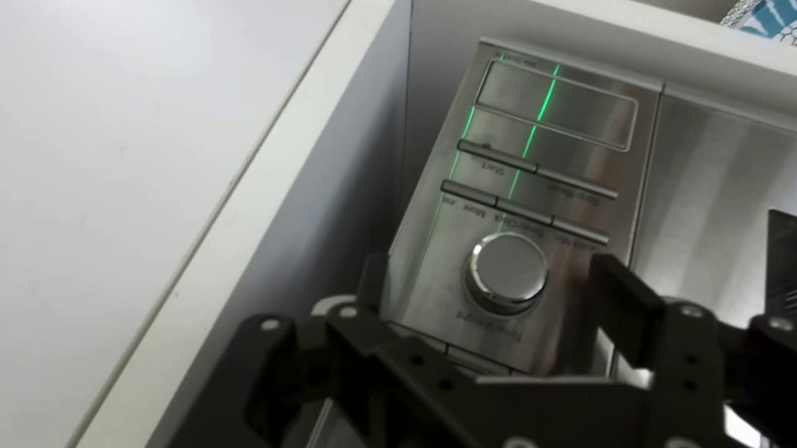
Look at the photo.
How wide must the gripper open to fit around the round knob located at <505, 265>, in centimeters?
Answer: My estimate is 3 cm.
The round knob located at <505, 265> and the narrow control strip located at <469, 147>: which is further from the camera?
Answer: The narrow control strip is further away.
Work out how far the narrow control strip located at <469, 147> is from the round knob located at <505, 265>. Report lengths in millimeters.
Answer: My estimate is 62 mm.
